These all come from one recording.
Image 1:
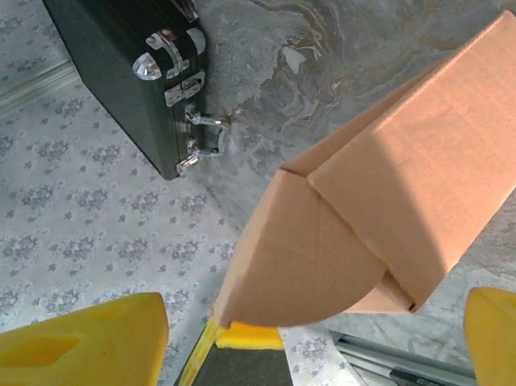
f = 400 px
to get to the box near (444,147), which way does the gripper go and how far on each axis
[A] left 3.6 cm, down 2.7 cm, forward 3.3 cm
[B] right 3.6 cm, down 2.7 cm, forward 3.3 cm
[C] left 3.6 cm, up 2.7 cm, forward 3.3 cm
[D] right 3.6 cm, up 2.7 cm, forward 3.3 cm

D

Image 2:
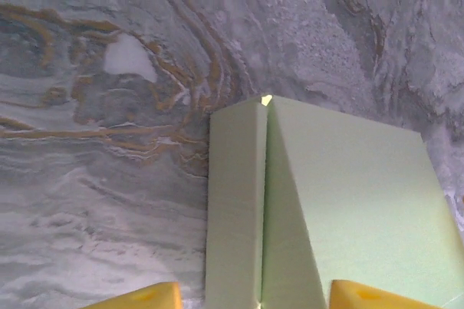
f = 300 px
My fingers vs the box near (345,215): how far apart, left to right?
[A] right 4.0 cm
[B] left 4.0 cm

A

